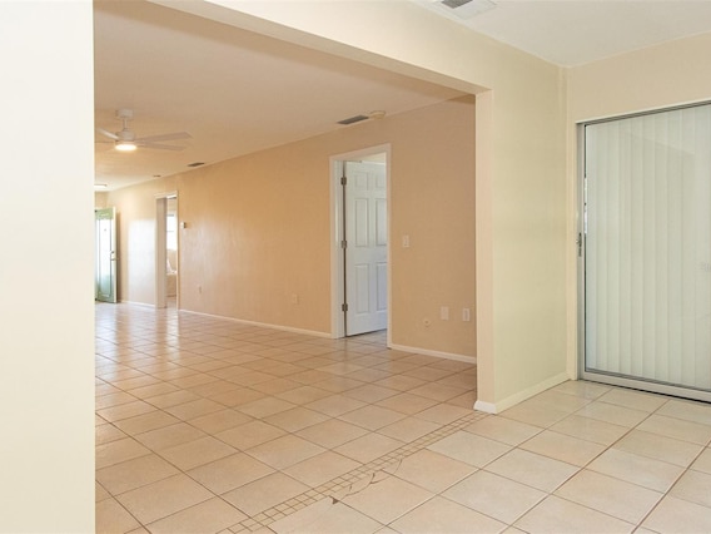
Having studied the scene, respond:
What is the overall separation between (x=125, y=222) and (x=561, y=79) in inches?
340

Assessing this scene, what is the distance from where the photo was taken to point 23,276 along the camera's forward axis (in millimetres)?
1484

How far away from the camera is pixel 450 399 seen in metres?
3.60

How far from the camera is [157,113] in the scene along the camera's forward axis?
15.8 ft

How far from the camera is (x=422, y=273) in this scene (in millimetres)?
4988

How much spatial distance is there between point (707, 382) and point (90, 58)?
156 inches

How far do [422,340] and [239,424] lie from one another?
7.67 feet

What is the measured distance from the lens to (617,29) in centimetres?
325

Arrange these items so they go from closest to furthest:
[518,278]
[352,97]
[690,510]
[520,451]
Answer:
[690,510] < [520,451] < [518,278] < [352,97]

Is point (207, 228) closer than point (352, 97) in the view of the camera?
No

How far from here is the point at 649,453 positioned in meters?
2.66

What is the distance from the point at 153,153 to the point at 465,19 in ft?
16.0

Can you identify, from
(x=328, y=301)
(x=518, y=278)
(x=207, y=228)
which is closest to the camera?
(x=518, y=278)

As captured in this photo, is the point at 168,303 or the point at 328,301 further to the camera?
the point at 168,303

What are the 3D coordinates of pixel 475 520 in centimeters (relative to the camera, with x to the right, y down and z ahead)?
(47, 100, 203)

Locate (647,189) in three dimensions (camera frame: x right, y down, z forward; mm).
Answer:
(2072, -546, 3698)

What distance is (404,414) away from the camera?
10.8 ft

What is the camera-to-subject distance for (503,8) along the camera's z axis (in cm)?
289

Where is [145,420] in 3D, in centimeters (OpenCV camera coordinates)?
(-132, 97, 322)

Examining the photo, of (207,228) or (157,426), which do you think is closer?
(157,426)

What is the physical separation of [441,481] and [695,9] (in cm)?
298

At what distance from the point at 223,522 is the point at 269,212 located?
4980 mm

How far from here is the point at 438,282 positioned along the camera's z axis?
4.85 meters
